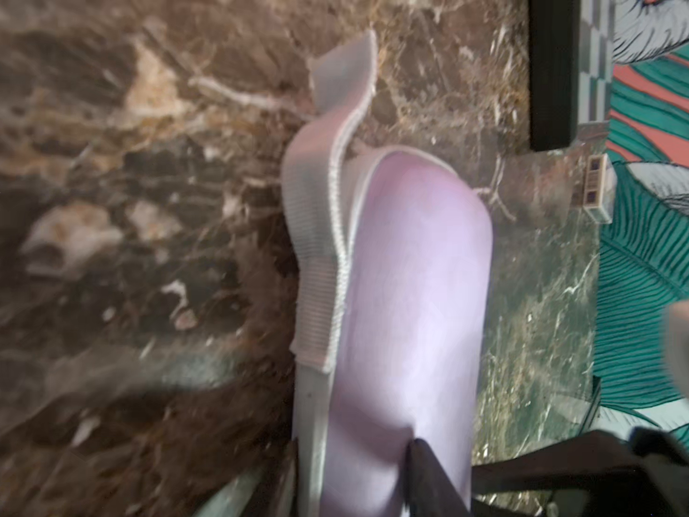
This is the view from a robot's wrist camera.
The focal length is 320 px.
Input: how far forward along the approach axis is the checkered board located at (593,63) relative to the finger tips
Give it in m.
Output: 0.240 meters
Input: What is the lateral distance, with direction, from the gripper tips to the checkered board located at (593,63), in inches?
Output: 7.9 inches right
